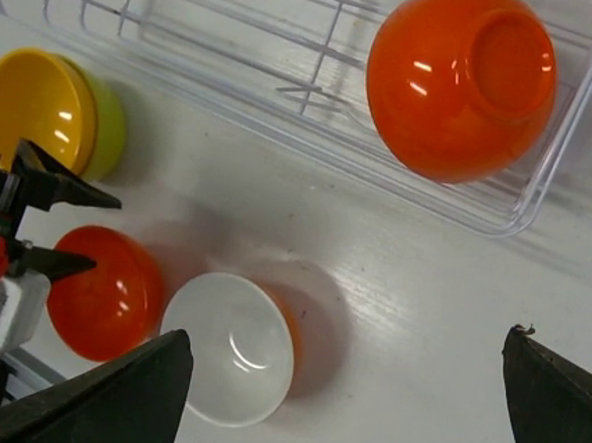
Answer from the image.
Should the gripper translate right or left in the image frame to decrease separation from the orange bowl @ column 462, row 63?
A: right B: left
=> A
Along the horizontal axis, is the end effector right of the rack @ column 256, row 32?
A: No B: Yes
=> B
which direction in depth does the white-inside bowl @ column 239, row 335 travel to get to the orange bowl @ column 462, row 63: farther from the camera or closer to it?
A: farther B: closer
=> B
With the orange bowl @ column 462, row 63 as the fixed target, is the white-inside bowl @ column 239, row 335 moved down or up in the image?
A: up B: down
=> A
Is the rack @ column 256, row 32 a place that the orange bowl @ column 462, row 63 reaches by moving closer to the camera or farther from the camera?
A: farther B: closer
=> A
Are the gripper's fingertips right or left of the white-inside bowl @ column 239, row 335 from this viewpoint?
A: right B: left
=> A
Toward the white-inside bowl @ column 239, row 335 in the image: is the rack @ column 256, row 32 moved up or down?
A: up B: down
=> B
